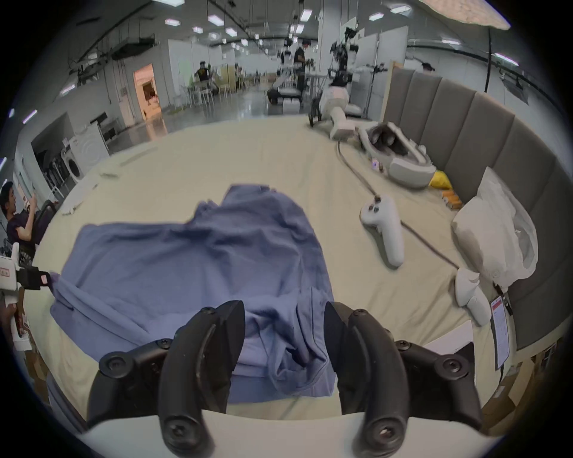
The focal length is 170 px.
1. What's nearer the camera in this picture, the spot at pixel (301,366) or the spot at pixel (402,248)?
the spot at pixel (301,366)
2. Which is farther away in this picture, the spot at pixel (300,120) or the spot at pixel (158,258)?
the spot at pixel (300,120)
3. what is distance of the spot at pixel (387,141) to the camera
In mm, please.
~461 mm
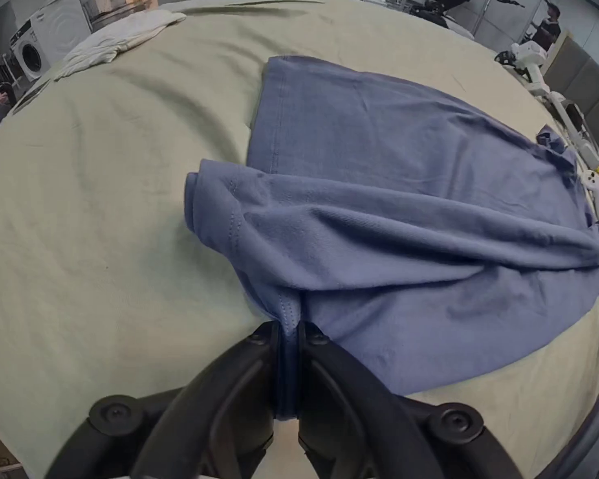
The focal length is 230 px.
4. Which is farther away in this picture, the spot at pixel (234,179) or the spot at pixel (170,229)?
the spot at pixel (170,229)
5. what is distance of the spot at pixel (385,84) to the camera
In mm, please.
~208 mm
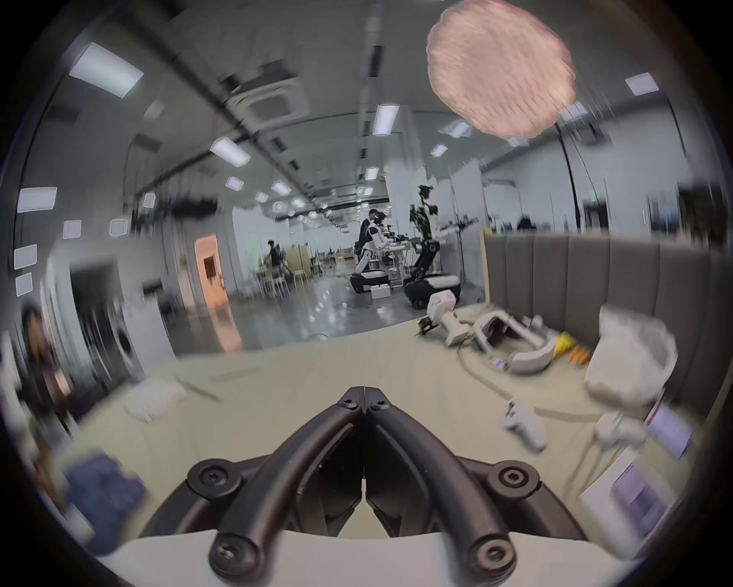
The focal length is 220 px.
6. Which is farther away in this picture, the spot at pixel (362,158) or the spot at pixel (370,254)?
the spot at pixel (362,158)
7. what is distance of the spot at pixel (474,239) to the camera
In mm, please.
~2745 mm
